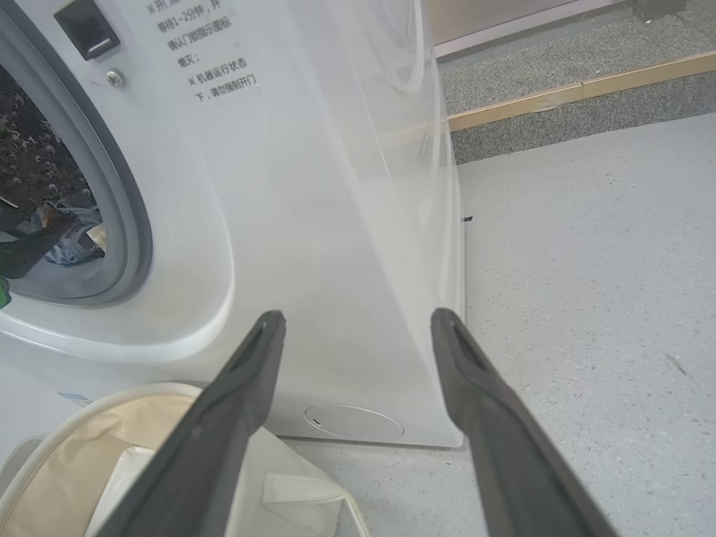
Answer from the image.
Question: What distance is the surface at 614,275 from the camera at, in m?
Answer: 0.529 meters.

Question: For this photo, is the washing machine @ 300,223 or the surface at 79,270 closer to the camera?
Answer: The washing machine @ 300,223.

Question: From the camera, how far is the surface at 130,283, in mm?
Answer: 305 millimeters.

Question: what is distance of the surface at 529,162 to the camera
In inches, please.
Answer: 30.8 inches.

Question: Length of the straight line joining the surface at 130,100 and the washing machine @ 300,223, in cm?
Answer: 10.3 centimeters.

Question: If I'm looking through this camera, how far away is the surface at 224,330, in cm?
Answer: 29.5 centimeters.

